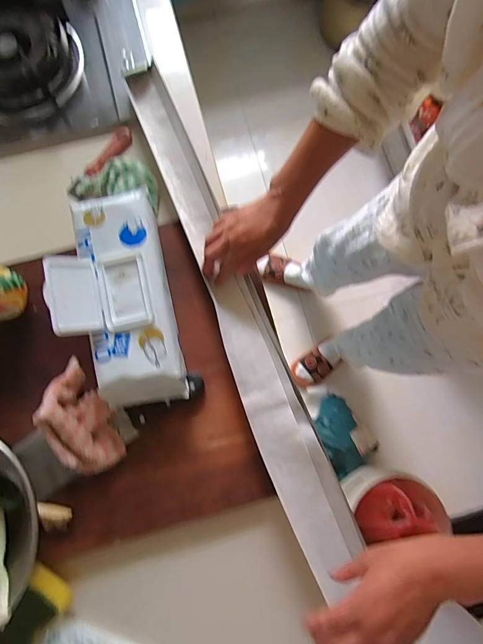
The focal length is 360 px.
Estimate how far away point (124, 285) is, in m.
0.439
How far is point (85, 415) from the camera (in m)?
0.454
